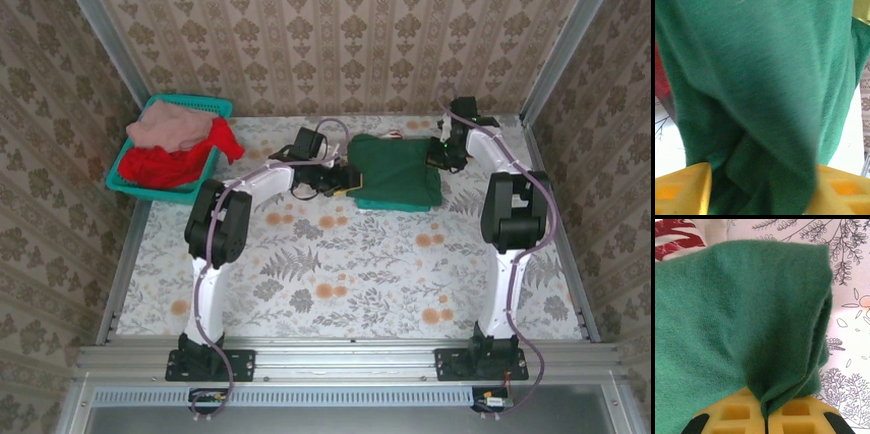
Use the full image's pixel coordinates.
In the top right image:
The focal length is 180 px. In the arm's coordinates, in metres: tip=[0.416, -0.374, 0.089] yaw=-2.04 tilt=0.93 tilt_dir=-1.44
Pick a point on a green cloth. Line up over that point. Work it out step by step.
Green cloth: at (759, 84)
Where the gripper would land: (754, 169)
Gap right in the image ≈ -0.019 m (as if seen from straight overhead; perspective puts the point's pixel right of the landing spot)
Gap up in the image ≈ 0.041 m
Image right, in the arm's axes = (cos(yaw), sin(yaw)) = (cos(-2.04), sin(-2.04)) = (-0.452, -0.892)
Image up, in the arm's axes = (-sin(yaw), cos(yaw)) = (0.892, -0.452)
Move = gap right · image right + gap up · image up = -0.019 · (-0.452, -0.892) + 0.041 · (0.892, -0.452) = (0.045, -0.002) m
Target = tip + move = (0.416, -0.374) + (0.045, -0.002) = (0.461, -0.376) m
Distance to move = √(0.045² + (-0.002)²) = 0.045 m
Lined up already (within 0.02 m)? 0.045 ≥ 0.02, so no
